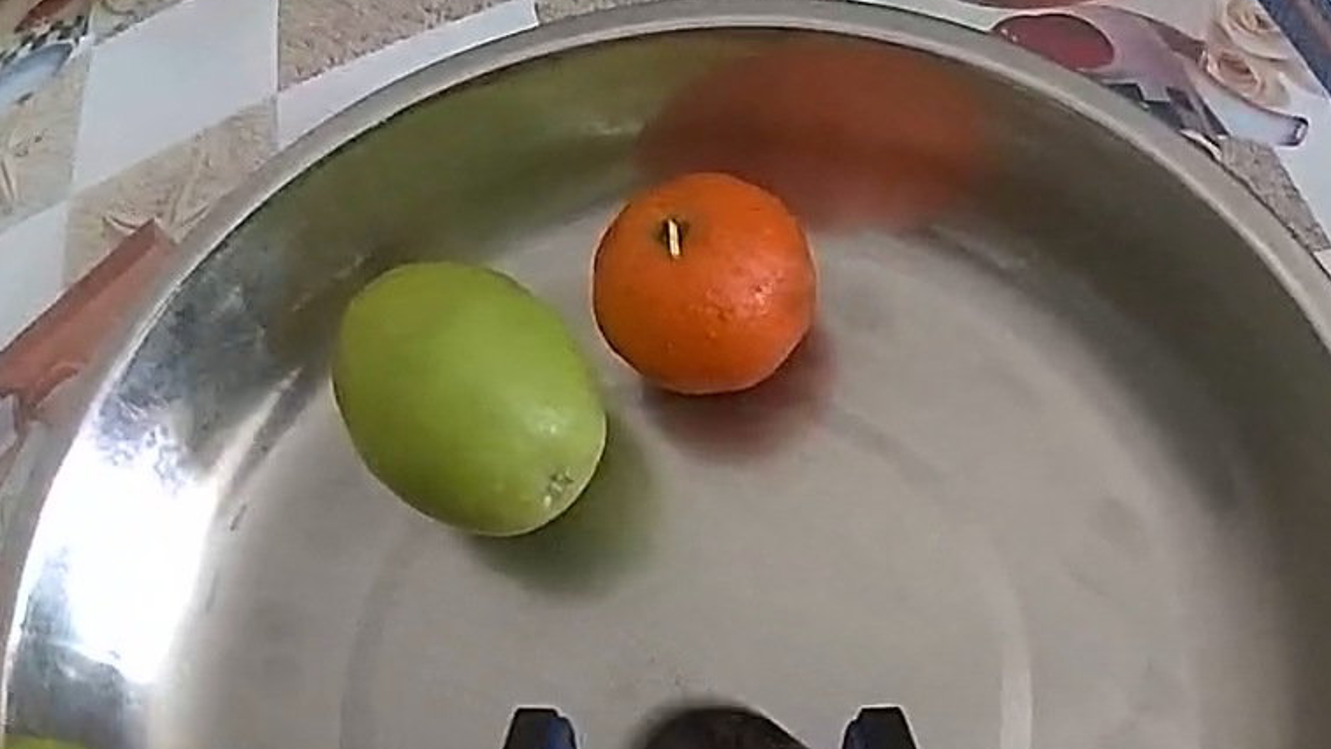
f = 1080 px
1. To shift a digital zoom from framing the green fruit at column 468, row 396 to framing the small orange at column 705, row 282, which horizontal direction must the view pan in the image, right or left?
right
2. Viewed in portrait after an anticlockwise quarter-turn, does the steel bowl at column 1321, row 349 lie toward the bottom or top?
top
